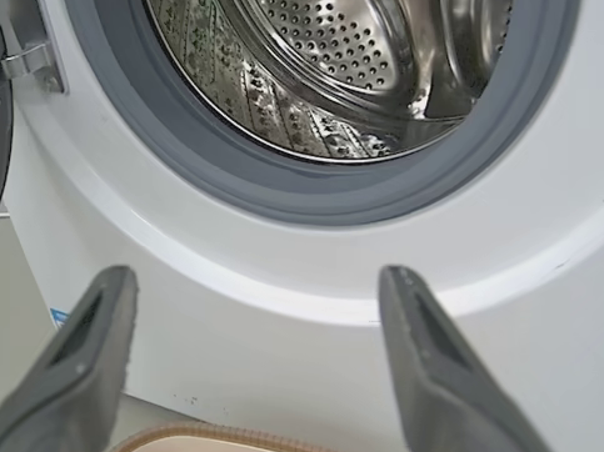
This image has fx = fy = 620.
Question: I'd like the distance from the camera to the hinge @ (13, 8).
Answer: 0.452 m.

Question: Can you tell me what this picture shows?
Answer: It shows a close view of an open white front-loading washing machine with a metal drum, seen from behind two dark gripper fingers.

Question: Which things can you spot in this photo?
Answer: A white front-loading washing machine with its door open, two dark gripper fingers, and part of a container with a tan woven-looking rim.

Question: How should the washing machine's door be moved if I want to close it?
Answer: Swing it gently on its hinge.

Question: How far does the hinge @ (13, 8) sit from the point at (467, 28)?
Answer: 0.498 m.

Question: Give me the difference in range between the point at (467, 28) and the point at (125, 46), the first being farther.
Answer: 0.254 m.

